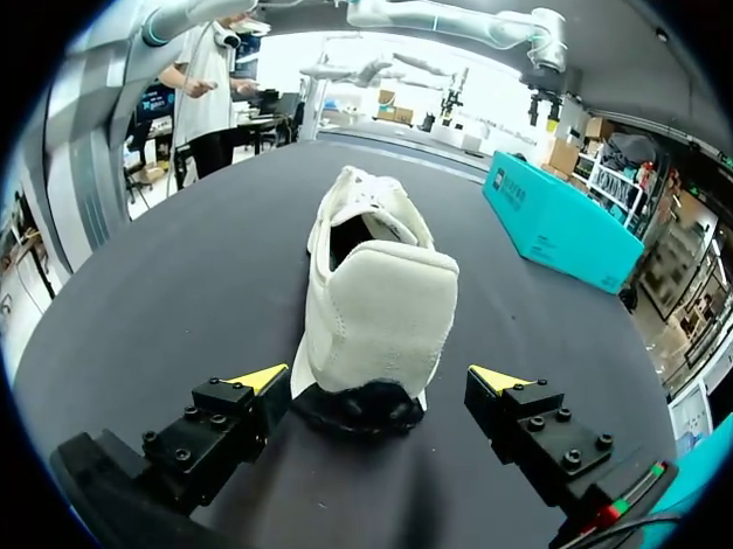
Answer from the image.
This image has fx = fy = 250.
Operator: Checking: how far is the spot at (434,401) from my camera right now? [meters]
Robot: Around 0.155 m.
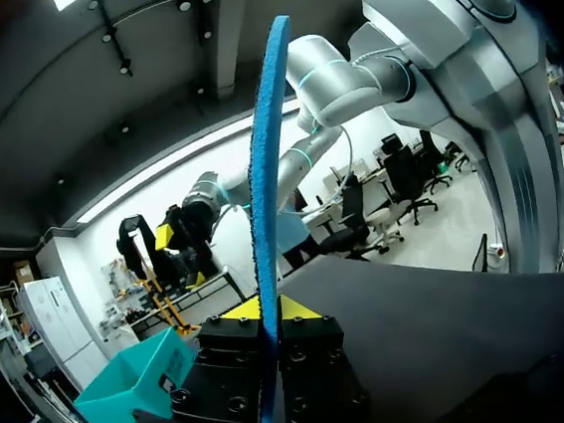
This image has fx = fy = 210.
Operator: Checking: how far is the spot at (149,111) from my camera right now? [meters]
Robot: Around 2.431 m.
